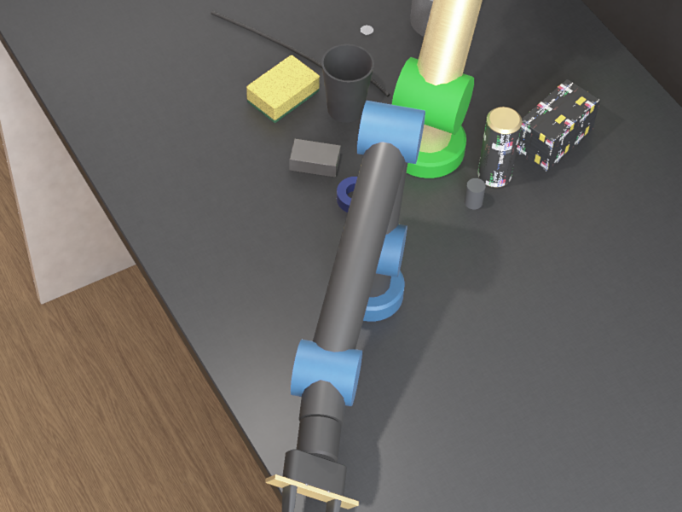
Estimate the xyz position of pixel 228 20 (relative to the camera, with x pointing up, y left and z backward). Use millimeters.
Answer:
(396, 189, -2531)

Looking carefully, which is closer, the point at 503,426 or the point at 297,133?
the point at 503,426

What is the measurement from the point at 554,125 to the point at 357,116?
31.6 cm

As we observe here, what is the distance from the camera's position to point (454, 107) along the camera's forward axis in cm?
222.6

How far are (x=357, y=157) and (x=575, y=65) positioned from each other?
422mm

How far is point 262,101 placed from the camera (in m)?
2.389

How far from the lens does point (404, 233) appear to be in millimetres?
2083

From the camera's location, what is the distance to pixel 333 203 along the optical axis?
2.309m

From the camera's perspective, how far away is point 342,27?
2536 mm

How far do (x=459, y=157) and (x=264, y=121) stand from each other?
32.0cm

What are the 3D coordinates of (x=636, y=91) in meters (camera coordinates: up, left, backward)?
(0.270, -0.486, -2.470)

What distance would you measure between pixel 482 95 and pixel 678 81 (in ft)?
1.416

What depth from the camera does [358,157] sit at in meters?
2.366

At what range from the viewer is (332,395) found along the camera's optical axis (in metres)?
1.935

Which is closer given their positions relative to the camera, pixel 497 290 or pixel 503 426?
pixel 503 426

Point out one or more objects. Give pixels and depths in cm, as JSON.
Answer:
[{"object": "box", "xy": [557, 125], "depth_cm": 232.3}, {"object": "cylinder", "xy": [475, 194], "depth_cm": 228.1}]

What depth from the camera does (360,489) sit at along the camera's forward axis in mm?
2018
